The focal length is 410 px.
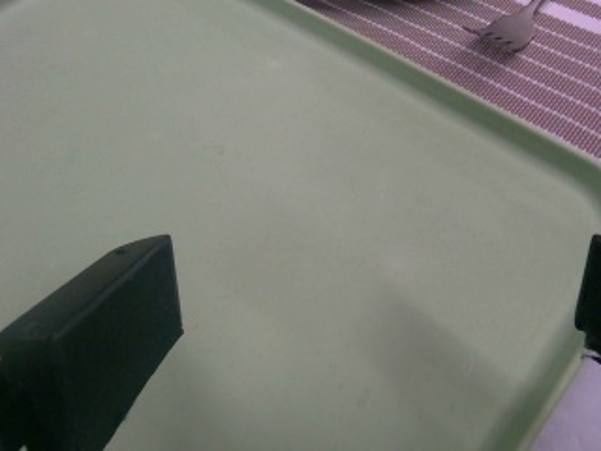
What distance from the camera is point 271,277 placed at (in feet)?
0.541

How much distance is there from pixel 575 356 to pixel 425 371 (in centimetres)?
4.8

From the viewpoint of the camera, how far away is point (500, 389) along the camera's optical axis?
0.429ft

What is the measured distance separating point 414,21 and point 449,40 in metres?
0.025

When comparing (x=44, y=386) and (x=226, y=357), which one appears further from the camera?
(x=226, y=357)

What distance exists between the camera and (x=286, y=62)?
0.220m

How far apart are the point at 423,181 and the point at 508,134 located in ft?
0.139

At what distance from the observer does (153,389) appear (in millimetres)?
153

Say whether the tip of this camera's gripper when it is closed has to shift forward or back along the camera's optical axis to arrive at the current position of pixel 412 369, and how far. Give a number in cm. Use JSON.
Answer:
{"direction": "forward", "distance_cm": 2.8}

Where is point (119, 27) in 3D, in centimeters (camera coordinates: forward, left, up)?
(25.9, 11.0, 12.1)

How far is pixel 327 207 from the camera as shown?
175mm

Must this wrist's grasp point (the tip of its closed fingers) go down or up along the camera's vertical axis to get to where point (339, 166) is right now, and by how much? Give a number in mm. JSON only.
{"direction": "up", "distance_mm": 33}

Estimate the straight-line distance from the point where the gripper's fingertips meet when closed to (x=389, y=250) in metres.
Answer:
0.052

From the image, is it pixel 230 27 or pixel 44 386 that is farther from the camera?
pixel 230 27

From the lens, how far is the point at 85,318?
6.5 centimetres

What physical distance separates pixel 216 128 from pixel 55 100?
0.099m

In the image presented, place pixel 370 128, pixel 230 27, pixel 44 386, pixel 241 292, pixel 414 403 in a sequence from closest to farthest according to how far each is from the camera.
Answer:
pixel 44 386, pixel 414 403, pixel 241 292, pixel 370 128, pixel 230 27

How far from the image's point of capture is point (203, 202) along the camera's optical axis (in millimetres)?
188

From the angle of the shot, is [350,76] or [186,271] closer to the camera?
[186,271]

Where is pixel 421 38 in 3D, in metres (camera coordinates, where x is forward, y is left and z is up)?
(0.217, -0.066, 0.102)

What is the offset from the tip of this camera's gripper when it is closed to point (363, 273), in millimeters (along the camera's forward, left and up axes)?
(48, -5, -12)

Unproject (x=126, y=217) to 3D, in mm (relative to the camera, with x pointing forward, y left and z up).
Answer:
(191, 77, 4)

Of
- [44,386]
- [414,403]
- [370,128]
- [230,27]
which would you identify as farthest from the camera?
[230,27]

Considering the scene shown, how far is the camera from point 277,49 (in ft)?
0.741

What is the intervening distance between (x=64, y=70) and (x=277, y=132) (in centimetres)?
14.1

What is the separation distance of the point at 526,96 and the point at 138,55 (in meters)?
0.213

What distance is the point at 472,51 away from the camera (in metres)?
0.207
